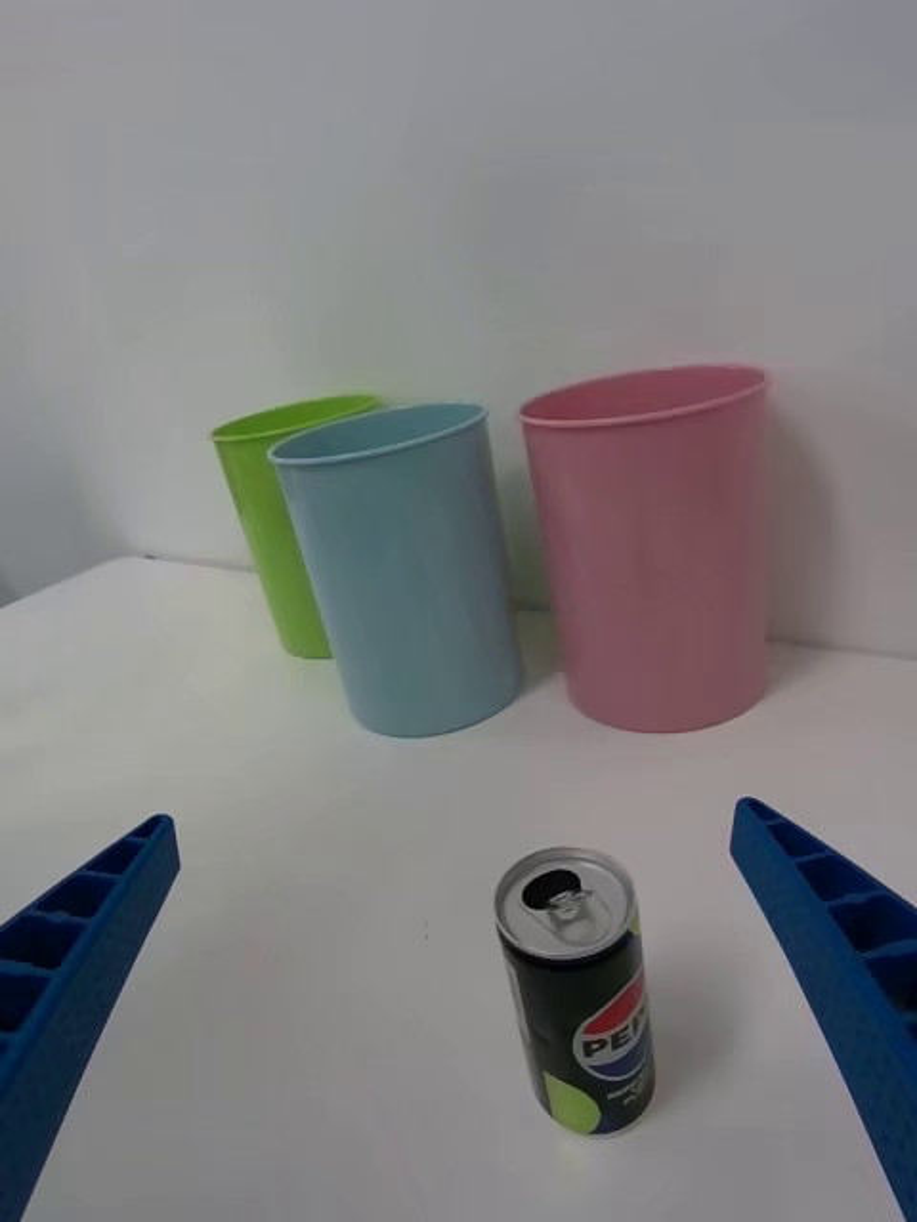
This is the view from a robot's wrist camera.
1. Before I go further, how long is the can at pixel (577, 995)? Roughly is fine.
0.11 meters
